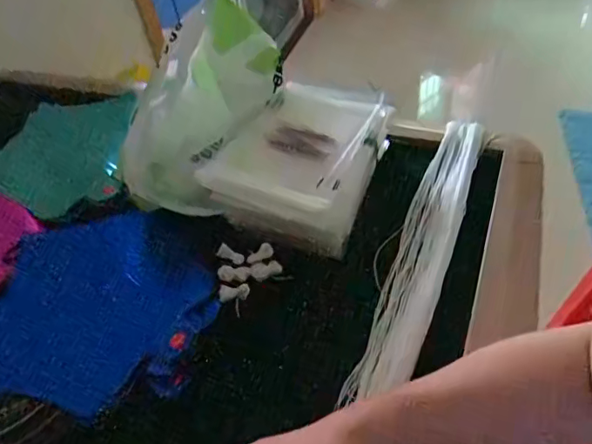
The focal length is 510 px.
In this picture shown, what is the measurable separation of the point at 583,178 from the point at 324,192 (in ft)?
1.580

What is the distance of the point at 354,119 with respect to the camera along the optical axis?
625 mm

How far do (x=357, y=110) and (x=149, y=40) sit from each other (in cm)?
115.8

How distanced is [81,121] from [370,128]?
42.5 centimetres

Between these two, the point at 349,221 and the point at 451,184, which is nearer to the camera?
the point at 349,221

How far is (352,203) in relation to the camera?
52.6 centimetres

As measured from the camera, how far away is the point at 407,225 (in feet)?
1.842

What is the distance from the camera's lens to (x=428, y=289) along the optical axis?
504 millimetres

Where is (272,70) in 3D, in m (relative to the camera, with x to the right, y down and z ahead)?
(-0.029, -0.186, 0.621)

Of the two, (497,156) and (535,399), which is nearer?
(535,399)

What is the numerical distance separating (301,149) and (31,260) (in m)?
0.329

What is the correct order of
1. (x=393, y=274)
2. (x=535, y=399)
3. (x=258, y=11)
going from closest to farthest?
(x=535, y=399) → (x=393, y=274) → (x=258, y=11)

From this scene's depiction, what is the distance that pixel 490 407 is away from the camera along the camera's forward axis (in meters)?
0.362

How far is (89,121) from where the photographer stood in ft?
2.415

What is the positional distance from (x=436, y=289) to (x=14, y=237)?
1.599 ft

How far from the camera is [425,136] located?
66.7cm

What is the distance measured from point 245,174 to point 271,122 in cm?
8.7

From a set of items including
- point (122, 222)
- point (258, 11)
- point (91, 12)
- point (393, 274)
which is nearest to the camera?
point (393, 274)

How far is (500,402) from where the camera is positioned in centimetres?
36.2

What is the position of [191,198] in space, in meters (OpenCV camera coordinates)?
(-0.127, -0.028, 0.616)

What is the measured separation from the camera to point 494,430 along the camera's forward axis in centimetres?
35.9

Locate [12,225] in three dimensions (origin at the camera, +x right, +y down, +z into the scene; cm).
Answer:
(-34.5, 0.5, 61.8)

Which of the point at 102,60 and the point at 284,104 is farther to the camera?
the point at 102,60
